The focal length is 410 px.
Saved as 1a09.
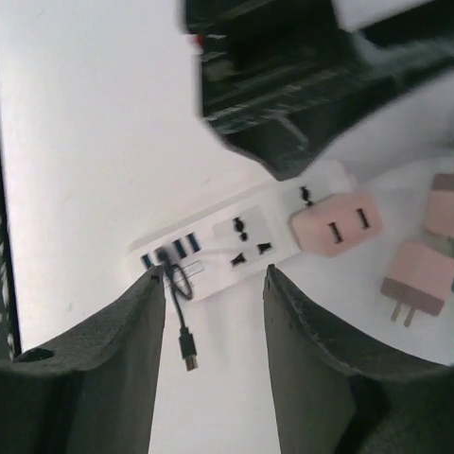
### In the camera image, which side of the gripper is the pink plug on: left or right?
Right.

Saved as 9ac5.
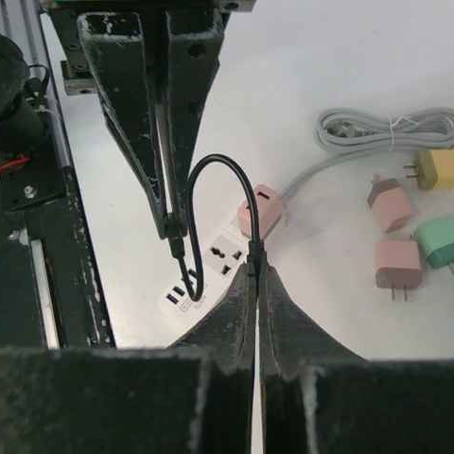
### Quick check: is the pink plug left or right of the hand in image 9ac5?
Right.

